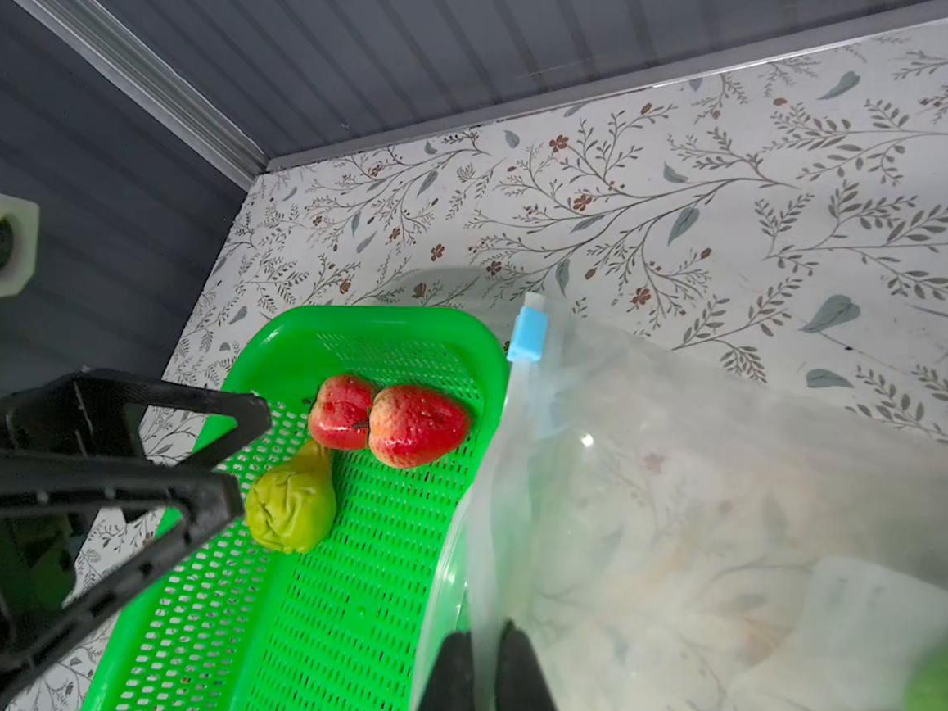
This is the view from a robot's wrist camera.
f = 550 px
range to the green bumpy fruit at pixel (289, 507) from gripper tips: 35.5 centimetres
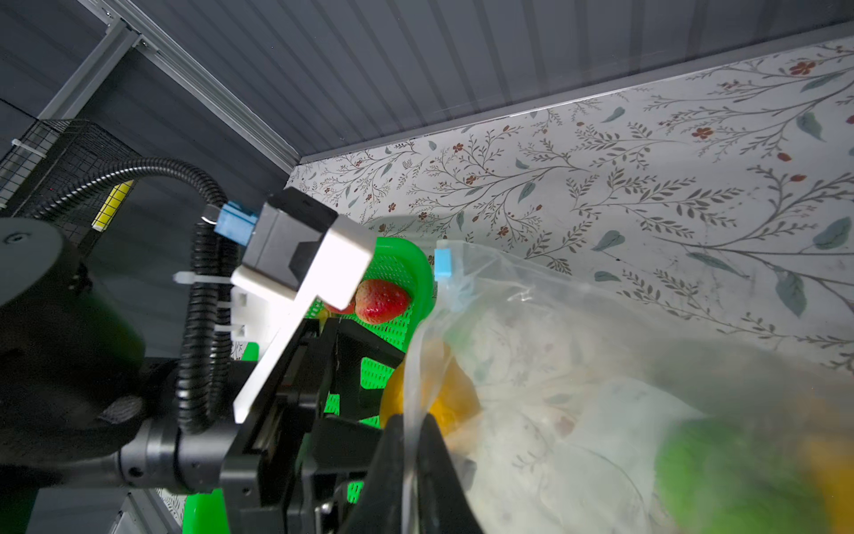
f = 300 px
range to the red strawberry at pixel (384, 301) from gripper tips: 30.5 centimetres
